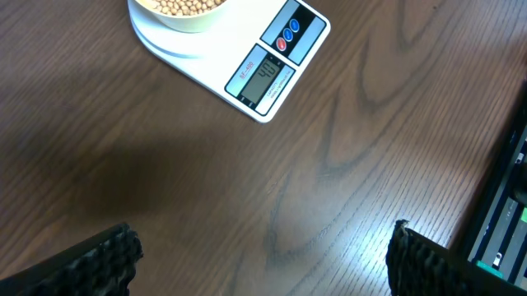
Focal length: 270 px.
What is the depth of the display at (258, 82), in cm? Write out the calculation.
Physical size ~ 5.0 cm
Opposite edges: (248, 98), (273, 63)
Size in the image = sqrt((273 - 248)**2 + (98 - 63)**2) = 43 px
Distance from the camera = focal length * physical size / size in the image = 270 * 5.0 / 43 = 31.4 cm
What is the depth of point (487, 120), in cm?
32.6
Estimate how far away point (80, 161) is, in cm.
29.5
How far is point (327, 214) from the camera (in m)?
0.30
